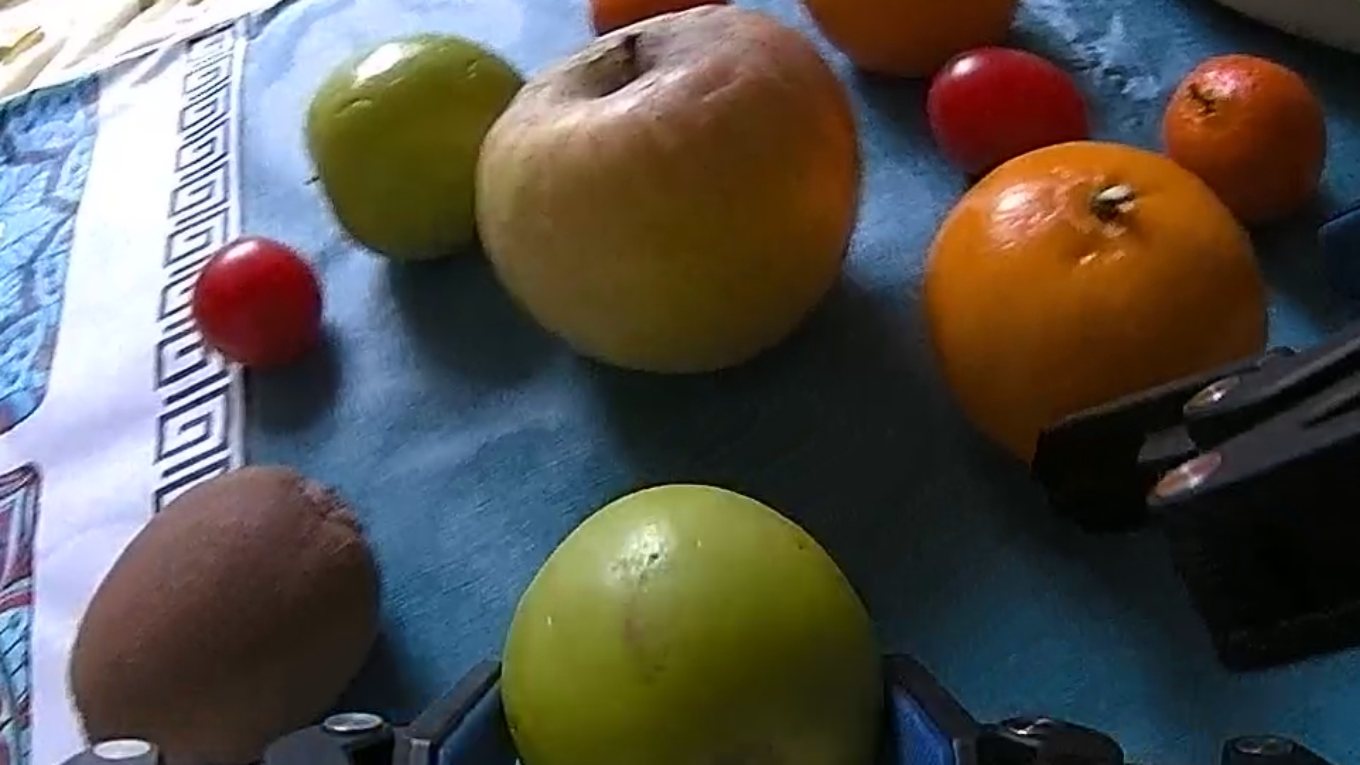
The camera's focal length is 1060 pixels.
### After a horizontal flip of the image, would the brown kiwi sit on the left side of the green fruit at (693, 686)?
no

### Suppose the picture is spun 180°: on which side of the green fruit at (693, 686) does the brown kiwi land, right or left?
right

